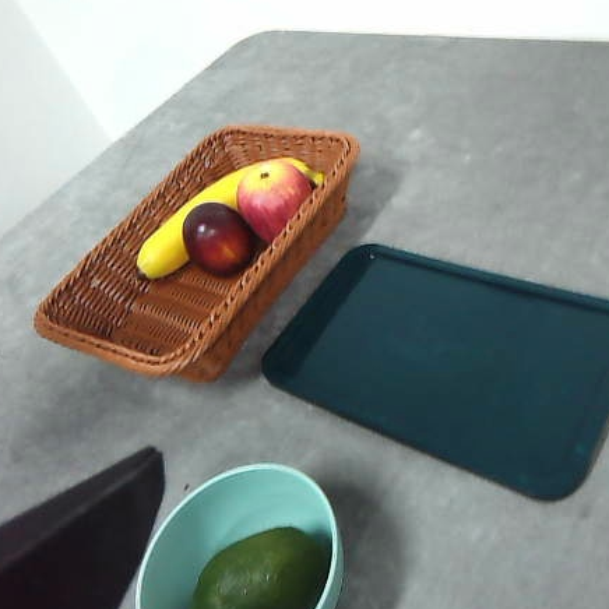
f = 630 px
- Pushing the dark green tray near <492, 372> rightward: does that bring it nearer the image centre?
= no
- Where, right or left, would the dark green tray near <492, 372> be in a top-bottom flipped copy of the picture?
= right
